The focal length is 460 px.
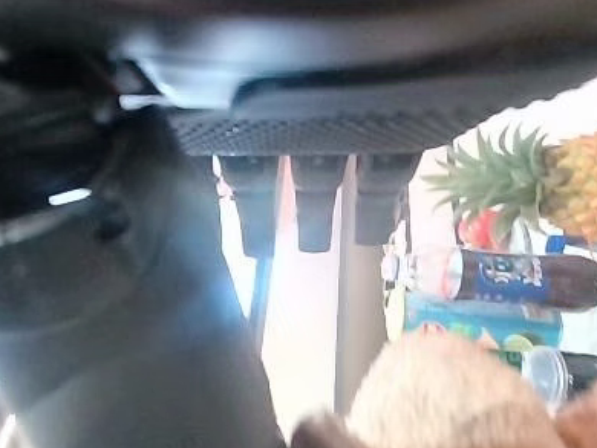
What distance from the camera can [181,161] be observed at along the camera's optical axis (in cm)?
6.4

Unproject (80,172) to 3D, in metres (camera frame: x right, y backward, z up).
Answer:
(-0.026, -0.056, 0.006)

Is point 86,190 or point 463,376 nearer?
point 86,190

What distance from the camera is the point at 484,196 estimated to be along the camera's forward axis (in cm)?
40.1

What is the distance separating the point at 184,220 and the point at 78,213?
0.045 feet

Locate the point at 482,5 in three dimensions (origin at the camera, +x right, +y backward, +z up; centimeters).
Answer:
(1.9, -5.3, 2.2)

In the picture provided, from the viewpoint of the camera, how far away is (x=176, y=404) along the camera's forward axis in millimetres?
66

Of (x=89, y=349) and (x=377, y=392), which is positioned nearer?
(x=89, y=349)

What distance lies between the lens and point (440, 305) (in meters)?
0.558

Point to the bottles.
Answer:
(505,279)

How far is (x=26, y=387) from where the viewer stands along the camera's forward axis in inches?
2.42

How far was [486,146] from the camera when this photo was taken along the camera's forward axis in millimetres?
407

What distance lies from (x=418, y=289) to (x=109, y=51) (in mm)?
531

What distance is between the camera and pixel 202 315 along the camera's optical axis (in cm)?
6.6

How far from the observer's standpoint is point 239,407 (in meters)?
0.073

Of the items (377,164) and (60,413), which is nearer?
(60,413)

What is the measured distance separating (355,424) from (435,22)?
0.261ft
